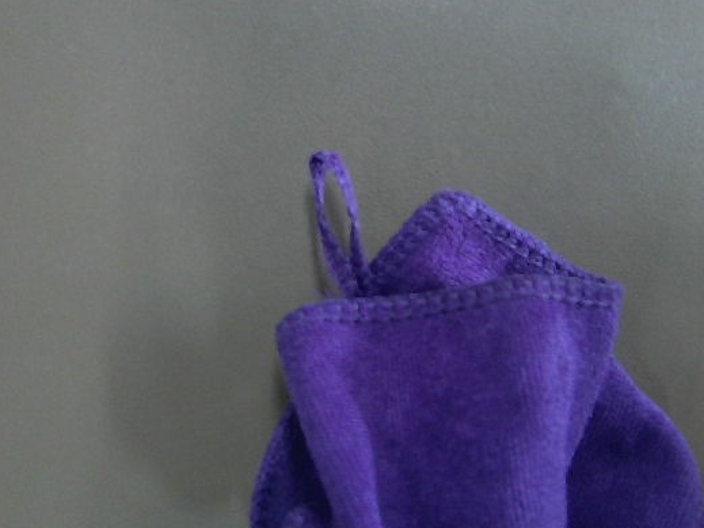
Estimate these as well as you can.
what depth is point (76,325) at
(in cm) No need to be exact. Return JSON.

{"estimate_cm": 17}

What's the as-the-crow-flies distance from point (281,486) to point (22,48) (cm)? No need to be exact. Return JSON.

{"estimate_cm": 13}

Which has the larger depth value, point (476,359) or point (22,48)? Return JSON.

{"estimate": "point (22,48)"}

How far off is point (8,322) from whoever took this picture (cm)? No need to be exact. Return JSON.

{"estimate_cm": 17}

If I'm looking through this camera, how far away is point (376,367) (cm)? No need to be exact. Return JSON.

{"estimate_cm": 14}

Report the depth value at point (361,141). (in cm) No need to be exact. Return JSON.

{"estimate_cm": 17}

